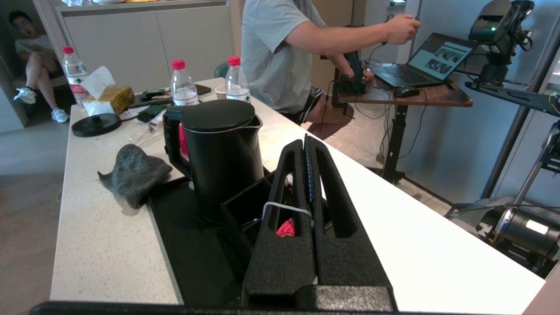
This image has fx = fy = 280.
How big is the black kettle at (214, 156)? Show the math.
Real size ≈ 21.0 cm
Edge pixels: (211, 101), (218, 222)
Size in pixels = √((218 − 211)² + (222 − 101)²) = 121 px
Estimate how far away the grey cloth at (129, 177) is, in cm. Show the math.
Real size ≈ 11.1 cm
Edge pixels: (114, 194), (149, 156)
Size in pixels = √((149 − 114)² + (194 − 156)²) = 52 px
Depth = focal length × real size ÷ size in pixels = 280 × 11.1 ÷ 52 = 59.8 cm
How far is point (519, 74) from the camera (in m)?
1.21
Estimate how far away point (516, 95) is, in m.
1.03
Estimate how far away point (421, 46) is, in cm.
146.1
